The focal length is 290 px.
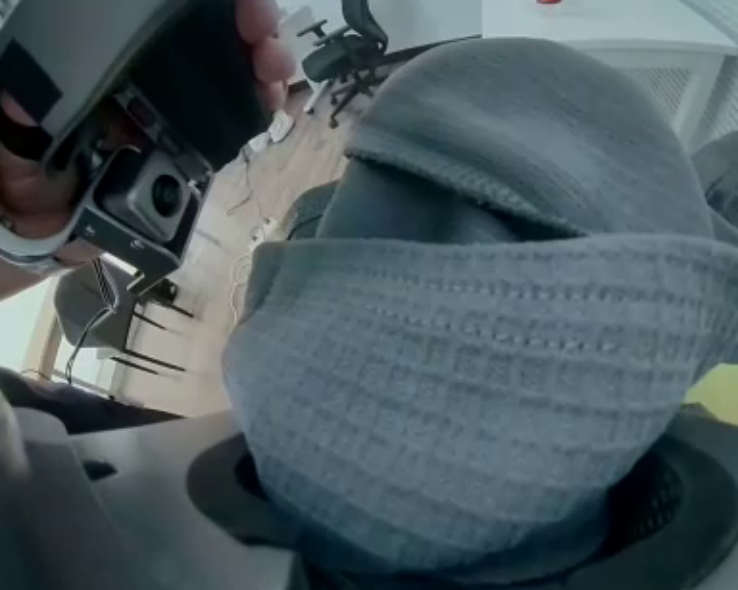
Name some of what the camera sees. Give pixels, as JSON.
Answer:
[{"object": "grey waffle-knit cloth", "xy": [487, 333]}]

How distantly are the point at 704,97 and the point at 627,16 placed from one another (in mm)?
287

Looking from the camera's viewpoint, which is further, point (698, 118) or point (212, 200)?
point (212, 200)

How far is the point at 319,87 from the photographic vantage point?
226.4 centimetres

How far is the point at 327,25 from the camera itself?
1864 millimetres

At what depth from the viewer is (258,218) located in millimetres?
1925

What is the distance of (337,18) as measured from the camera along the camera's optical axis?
178.0 centimetres

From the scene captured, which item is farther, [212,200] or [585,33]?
[212,200]

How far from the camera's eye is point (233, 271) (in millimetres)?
1826

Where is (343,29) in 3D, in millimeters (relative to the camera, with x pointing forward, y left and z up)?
(1353, 255, 1539)

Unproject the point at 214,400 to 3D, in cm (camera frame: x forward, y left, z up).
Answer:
(154.4, 83.4, -56.5)

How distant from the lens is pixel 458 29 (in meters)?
1.645

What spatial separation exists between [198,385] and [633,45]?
7.365ft

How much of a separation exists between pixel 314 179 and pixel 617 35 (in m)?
1.747

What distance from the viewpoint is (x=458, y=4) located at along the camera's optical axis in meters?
1.461

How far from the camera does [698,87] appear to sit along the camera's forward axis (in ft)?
0.935

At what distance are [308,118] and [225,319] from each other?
1.714 m

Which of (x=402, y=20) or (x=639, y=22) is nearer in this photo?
(x=639, y=22)
